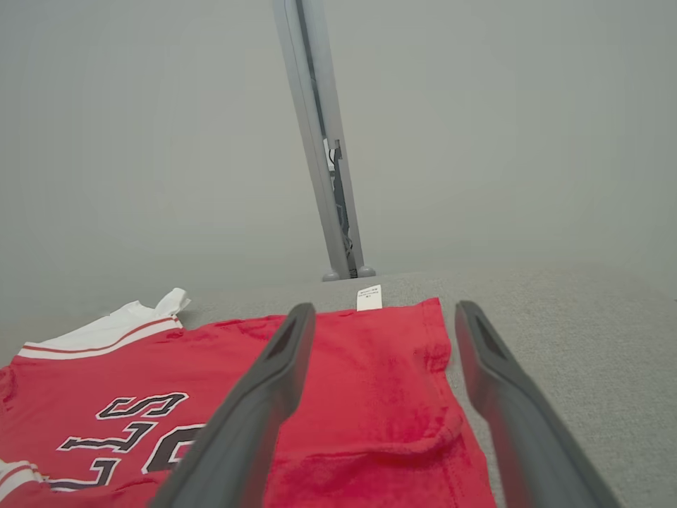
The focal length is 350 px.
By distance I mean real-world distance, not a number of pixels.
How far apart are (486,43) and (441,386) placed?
0.578 metres

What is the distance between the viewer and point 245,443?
6.6cm

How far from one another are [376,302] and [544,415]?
293 mm

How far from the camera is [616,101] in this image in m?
0.550

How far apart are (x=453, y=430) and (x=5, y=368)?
0.418m

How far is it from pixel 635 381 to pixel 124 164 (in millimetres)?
825

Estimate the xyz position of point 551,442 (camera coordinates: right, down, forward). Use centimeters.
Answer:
(3.8, 3.4, 5.6)

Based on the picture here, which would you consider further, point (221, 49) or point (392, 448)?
point (221, 49)

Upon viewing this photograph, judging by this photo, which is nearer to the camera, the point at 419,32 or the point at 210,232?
the point at 419,32

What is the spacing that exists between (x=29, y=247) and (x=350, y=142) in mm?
708

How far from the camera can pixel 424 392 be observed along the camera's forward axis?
0.709 ft

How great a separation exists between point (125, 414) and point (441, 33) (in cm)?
65.6

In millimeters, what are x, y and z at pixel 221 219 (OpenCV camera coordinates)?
(-228, -68, 725)

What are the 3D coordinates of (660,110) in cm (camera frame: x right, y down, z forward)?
(55.0, -25.0, 54.1)

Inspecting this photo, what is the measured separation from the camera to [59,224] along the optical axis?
767mm

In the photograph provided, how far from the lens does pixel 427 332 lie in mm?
281

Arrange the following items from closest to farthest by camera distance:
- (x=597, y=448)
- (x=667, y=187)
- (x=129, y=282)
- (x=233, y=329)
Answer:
(x=597, y=448) → (x=233, y=329) → (x=667, y=187) → (x=129, y=282)

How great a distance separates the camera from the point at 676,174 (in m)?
0.570

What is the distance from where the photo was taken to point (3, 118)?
704 millimetres

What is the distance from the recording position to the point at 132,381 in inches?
12.29

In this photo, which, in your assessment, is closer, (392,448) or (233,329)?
(392,448)

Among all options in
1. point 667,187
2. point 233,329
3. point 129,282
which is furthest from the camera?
point 129,282

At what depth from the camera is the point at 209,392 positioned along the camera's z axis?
27.7 centimetres
